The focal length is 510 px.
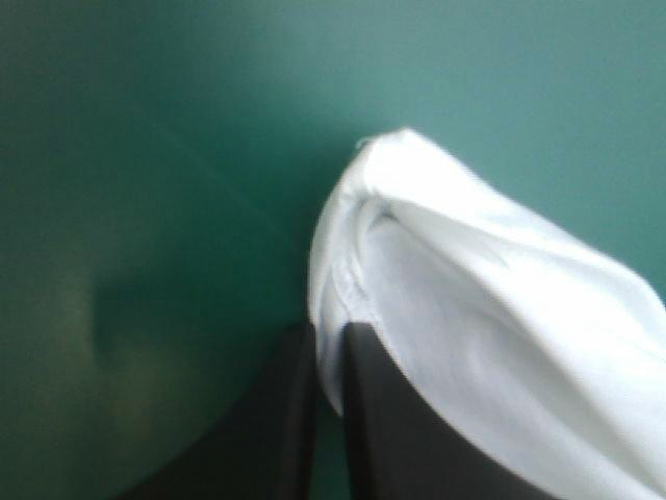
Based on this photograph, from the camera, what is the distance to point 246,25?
110mm

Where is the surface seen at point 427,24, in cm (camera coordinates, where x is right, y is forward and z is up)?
(2.1, 11.2, 4.3)

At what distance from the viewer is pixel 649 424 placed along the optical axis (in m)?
0.12

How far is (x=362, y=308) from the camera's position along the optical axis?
117 mm

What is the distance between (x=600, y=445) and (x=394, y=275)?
60mm

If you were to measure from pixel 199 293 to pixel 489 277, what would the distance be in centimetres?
6.5

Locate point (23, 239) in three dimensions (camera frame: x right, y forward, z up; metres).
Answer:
(-0.068, 0.115, -0.003)

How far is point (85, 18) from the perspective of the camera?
0.360 feet

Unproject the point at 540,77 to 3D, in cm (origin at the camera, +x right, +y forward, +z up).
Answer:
(4.7, 11.5, 3.3)

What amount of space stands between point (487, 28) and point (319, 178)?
1.92 inches

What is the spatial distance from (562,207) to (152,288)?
0.315ft

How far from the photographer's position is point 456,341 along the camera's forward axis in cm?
11.6

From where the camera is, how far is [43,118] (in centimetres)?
11.2

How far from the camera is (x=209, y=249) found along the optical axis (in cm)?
11.8

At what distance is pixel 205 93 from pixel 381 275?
5.6cm

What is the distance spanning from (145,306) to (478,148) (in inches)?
3.32

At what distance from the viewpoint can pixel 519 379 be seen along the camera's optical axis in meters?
0.12

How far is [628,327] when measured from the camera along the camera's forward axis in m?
0.12
